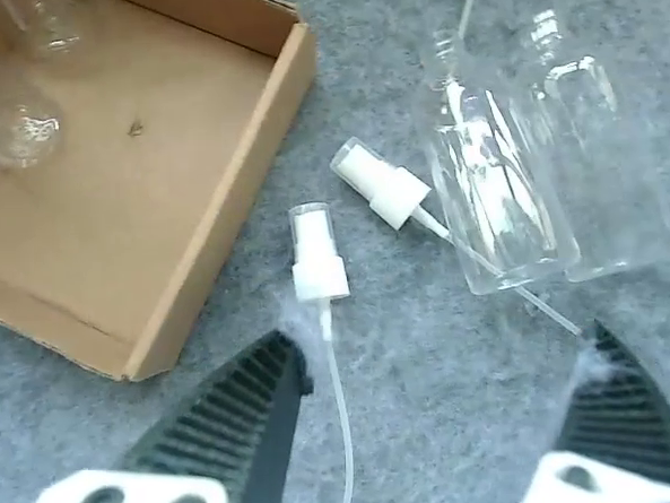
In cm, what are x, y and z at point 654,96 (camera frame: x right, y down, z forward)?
(14.0, -6.8, 22.2)

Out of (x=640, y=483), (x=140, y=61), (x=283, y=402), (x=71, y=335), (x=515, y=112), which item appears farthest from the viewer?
(x=140, y=61)

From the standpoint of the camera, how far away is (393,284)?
22.3 centimetres

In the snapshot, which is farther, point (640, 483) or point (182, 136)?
point (182, 136)

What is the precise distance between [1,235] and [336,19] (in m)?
0.189

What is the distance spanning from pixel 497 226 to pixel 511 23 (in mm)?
95

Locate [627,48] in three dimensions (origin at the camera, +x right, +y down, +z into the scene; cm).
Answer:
(13.0, -9.1, 22.6)

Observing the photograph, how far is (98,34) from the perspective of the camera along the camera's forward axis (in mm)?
254

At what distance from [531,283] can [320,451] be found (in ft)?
0.377

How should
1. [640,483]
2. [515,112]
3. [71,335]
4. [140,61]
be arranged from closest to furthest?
1. [640,483]
2. [71,335]
3. [515,112]
4. [140,61]

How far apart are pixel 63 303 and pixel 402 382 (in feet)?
0.517

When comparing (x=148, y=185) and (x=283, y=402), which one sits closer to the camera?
(x=283, y=402)

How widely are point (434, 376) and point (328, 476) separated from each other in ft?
0.201

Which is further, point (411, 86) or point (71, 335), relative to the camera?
point (411, 86)

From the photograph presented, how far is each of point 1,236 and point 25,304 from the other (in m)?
0.046

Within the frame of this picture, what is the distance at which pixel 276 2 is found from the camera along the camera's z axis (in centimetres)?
19.9

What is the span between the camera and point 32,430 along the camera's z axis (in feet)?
0.761

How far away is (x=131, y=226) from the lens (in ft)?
0.783

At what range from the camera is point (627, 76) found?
224 millimetres

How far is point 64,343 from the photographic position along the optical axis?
7.72 inches

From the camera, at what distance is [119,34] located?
0.253 meters

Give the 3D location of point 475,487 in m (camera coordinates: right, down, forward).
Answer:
(0.057, 0.096, 0.208)

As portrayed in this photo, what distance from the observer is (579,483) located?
7.4 centimetres
